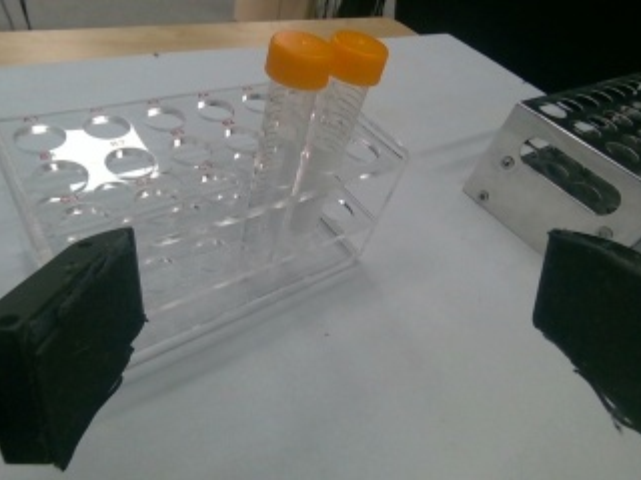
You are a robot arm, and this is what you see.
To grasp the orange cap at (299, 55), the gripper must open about 20 mm.
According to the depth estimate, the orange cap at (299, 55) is 131 mm from the camera.
